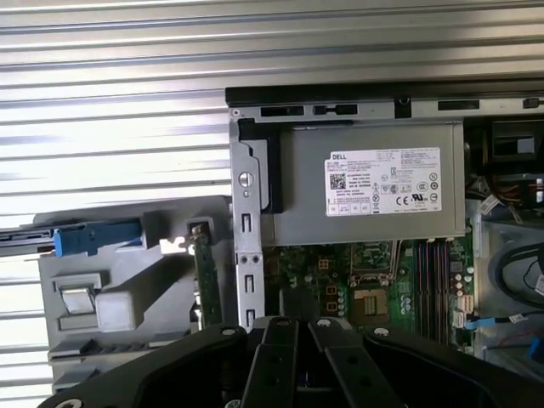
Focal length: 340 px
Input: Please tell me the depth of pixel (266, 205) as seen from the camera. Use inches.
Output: around 8.2 in
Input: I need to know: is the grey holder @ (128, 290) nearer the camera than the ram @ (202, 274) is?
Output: yep
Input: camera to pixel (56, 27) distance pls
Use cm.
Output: around 36.7 cm
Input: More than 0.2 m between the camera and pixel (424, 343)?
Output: nope
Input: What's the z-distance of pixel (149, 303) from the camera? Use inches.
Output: around 10.9 in
